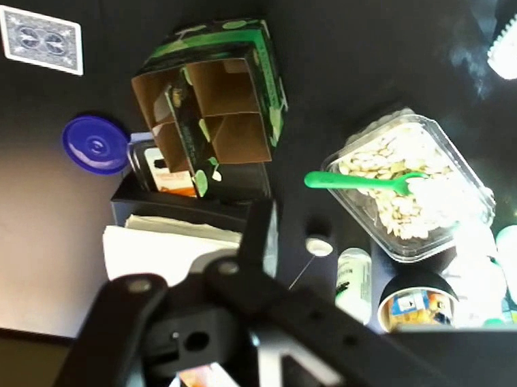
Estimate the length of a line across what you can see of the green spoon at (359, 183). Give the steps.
Real size ~ 12.4 cm
Endpoints: (304, 182), (408, 184)
Size in the image = sqrt((408 - 304)**2 + (184 - 182)**2) = 104 px
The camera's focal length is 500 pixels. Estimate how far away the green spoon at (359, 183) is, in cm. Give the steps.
Depth = focal length * real size / size in the image = 500 * 12.4 / 104 = 59.6 cm
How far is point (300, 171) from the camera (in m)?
0.65
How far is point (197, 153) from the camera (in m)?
0.45
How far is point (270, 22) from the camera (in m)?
0.53
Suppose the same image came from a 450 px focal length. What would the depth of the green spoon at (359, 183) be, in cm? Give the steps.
Depth = focal length * real size / size in the image = 450 * 12.4 / 104 = 53.7 cm
